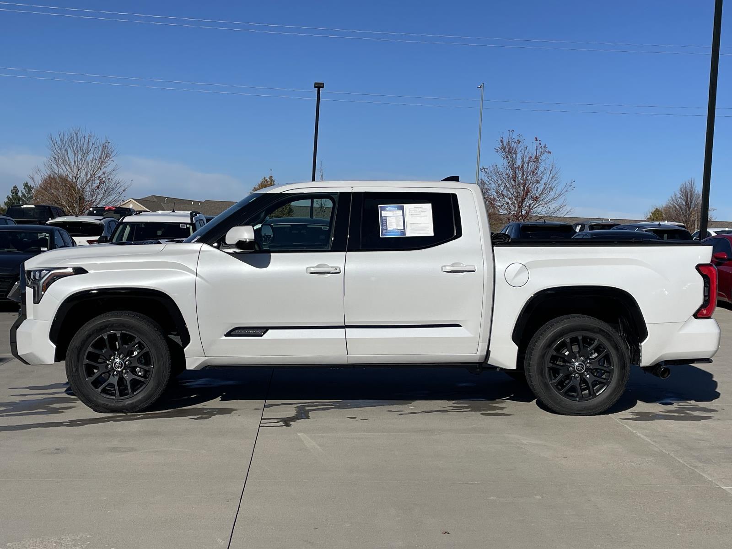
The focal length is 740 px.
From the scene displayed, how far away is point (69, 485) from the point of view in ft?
15.2

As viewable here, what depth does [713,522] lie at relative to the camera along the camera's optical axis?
4.19 metres

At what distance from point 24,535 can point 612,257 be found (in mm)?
4818

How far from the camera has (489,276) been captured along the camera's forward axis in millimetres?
6199

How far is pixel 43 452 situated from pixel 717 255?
13415 mm

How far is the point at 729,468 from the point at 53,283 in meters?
5.35

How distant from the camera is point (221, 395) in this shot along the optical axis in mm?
7191

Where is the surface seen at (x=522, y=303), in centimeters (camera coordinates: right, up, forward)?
(132, -25, 627)

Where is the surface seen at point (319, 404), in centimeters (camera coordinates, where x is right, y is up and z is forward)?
(-43, -119, 682)

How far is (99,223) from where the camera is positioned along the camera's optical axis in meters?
19.8

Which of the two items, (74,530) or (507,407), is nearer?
(74,530)

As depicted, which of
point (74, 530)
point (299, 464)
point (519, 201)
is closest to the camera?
point (74, 530)

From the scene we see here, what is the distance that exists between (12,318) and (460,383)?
332 inches

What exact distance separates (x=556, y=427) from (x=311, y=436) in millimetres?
2024

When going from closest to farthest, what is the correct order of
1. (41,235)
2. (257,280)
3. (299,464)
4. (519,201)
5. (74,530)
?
1. (74,530)
2. (299,464)
3. (257,280)
4. (41,235)
5. (519,201)

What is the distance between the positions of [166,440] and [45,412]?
4.92 feet

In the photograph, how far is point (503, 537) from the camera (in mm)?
3971

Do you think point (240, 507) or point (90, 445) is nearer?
point (240, 507)

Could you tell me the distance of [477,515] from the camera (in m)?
4.24

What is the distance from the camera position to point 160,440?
562 centimetres

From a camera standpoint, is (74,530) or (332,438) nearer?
(74,530)

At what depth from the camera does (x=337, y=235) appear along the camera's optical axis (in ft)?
20.5

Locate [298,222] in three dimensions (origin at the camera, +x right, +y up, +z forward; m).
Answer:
(-0.58, 0.45, 6.36)
